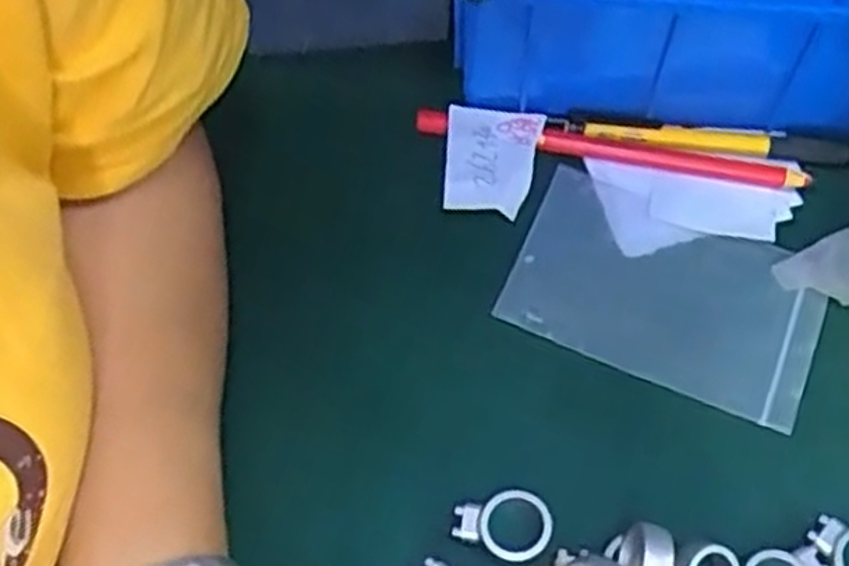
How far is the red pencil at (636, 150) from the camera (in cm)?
41.6
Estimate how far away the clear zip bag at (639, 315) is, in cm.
39.0
